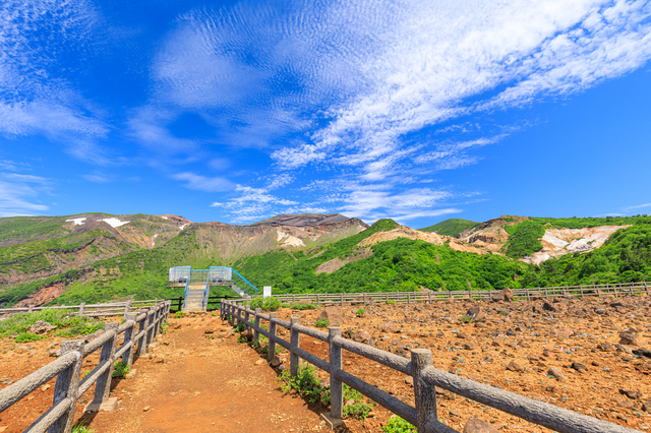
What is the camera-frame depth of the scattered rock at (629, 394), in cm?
503.1
